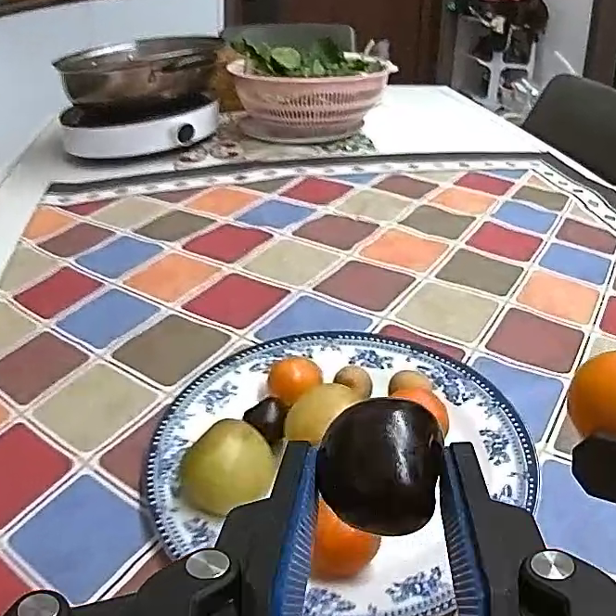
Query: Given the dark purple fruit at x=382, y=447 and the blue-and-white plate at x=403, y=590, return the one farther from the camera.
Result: blue-and-white plate
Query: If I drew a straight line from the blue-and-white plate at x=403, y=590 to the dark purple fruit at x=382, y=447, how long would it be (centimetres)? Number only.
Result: 16.9
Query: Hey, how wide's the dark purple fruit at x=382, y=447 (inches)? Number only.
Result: 1.0
